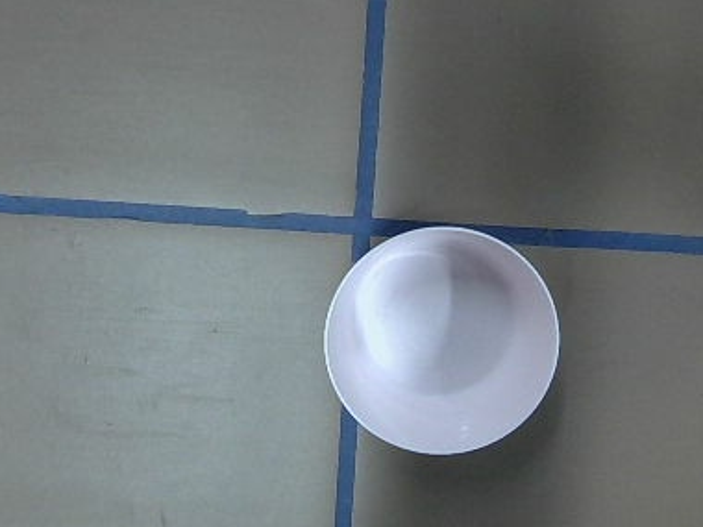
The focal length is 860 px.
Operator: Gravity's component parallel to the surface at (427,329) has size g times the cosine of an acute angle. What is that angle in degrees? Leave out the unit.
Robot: 89
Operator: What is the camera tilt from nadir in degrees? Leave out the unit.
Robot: 11
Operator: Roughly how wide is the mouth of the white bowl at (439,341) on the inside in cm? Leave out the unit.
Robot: 10.8
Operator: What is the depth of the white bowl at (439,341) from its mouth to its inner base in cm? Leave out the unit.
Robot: 4.2
